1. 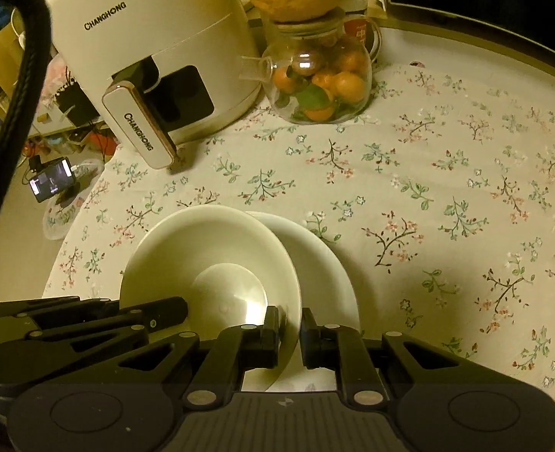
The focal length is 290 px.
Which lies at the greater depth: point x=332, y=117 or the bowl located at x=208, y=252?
point x=332, y=117

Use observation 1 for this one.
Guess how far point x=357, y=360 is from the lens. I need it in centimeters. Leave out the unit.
6.9

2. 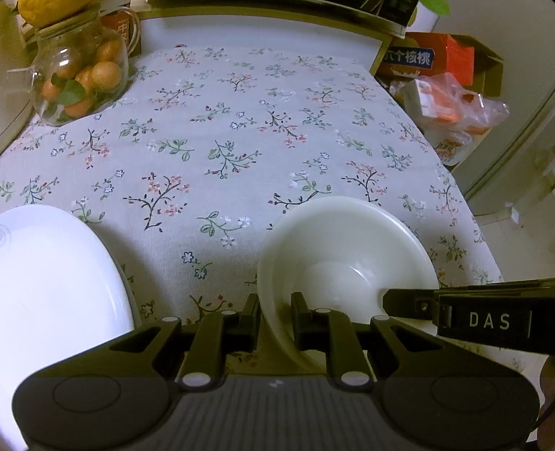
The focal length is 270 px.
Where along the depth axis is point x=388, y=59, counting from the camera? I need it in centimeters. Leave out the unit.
61.8

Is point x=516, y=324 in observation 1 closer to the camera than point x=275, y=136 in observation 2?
Yep

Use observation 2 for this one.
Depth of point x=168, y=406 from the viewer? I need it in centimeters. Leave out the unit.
4.6

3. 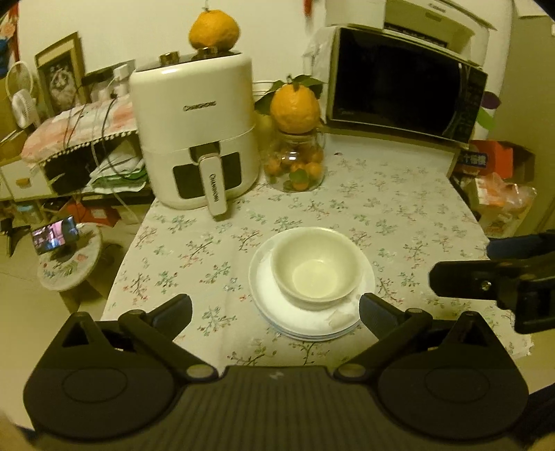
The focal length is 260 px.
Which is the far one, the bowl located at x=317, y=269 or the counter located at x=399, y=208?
counter

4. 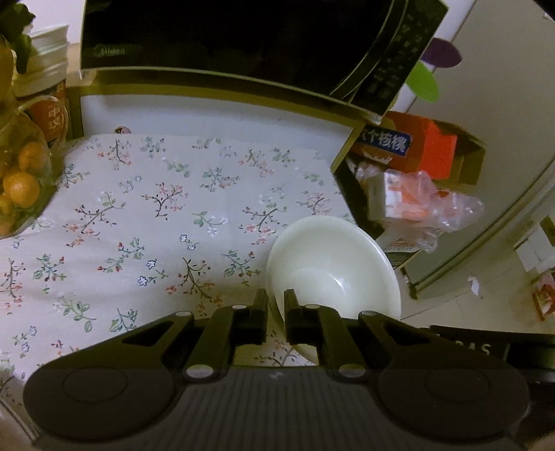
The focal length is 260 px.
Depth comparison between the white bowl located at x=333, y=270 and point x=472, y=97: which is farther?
point x=472, y=97

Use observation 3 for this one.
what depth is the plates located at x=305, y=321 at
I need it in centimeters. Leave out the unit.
31.9

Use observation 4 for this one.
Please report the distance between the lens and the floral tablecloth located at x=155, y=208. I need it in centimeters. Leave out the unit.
26.9

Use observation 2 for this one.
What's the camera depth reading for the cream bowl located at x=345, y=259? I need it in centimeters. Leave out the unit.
18.6

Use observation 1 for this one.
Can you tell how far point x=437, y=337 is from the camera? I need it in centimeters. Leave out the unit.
18.9

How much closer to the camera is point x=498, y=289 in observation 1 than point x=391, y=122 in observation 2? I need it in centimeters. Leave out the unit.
16.2

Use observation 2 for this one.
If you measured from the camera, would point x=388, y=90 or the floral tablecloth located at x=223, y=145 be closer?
floral tablecloth located at x=223, y=145

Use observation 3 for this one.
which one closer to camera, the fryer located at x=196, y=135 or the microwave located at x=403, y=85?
fryer

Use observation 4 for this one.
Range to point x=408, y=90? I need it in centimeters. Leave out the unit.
68.2

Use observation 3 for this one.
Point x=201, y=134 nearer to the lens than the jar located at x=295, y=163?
Yep

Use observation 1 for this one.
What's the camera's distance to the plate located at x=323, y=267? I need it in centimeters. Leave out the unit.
17.9

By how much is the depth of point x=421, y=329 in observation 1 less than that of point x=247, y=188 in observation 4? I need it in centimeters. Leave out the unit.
14.3

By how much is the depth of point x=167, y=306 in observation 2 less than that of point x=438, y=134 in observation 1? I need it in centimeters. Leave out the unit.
12.6

